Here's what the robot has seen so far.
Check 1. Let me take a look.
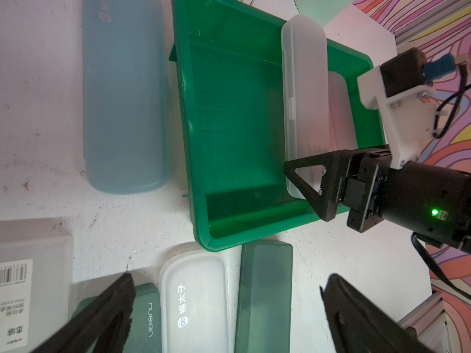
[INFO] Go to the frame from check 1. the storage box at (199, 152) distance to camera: 178 mm
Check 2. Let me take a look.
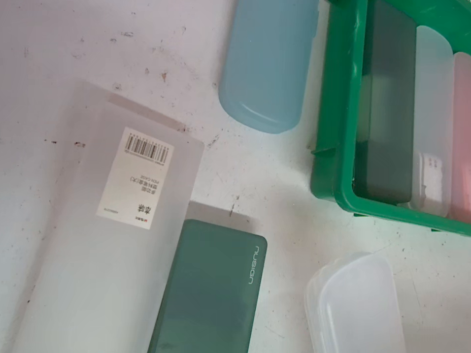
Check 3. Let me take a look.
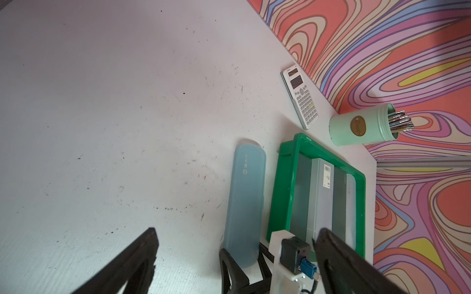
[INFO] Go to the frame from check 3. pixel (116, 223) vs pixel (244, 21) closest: Pixel (116, 223)
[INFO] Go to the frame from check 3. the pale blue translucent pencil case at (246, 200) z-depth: 325 mm
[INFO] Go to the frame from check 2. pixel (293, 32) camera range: 297 mm
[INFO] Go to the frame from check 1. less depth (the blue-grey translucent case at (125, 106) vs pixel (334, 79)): The blue-grey translucent case at (125, 106)
